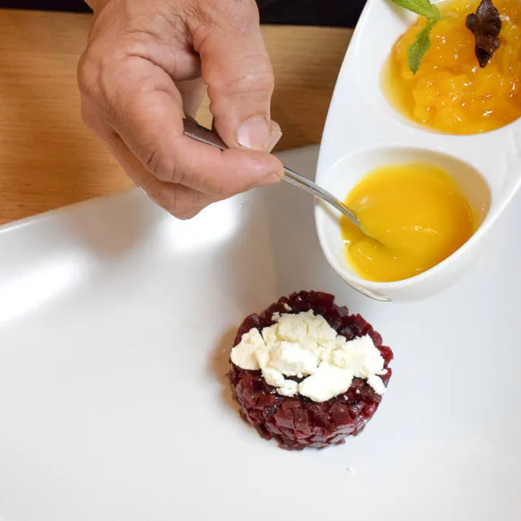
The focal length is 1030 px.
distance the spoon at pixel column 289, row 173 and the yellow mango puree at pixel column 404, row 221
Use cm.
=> 6 cm
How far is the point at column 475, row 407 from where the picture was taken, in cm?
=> 48 cm
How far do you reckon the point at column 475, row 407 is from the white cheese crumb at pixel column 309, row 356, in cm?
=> 8 cm
